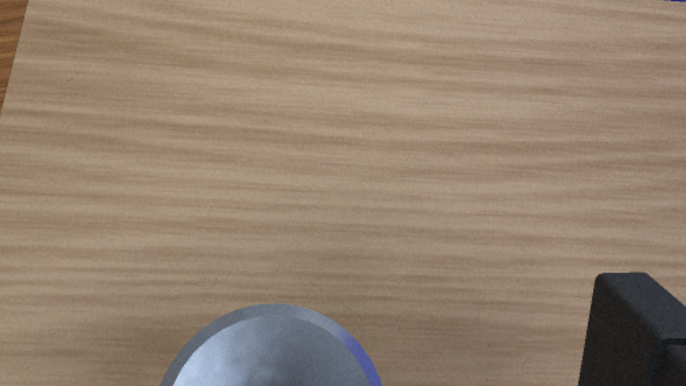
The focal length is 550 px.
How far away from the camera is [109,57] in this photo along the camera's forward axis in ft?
1.026

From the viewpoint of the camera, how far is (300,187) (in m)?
0.301

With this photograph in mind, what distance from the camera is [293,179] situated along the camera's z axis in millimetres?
302

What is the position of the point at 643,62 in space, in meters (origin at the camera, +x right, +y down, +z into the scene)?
(0.194, -0.085, 0.358)

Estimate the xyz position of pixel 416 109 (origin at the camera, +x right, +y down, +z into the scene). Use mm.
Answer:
(44, -49, 326)

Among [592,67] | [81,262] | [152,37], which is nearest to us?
[81,262]

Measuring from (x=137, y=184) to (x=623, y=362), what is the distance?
260mm

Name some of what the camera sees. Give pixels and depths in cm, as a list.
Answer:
- can (270, 378): 15.2 cm

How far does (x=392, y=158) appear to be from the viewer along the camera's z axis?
0.314 metres

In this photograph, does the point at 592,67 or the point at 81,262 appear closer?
the point at 81,262

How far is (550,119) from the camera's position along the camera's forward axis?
1.100ft

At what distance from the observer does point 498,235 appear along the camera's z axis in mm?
306

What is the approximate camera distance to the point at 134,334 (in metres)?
0.266

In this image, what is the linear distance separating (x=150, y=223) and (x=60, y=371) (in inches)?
3.19

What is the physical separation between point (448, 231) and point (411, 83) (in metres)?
0.093

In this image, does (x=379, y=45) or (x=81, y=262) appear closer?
(x=81, y=262)

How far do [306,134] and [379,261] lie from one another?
83mm

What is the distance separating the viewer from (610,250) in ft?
1.022
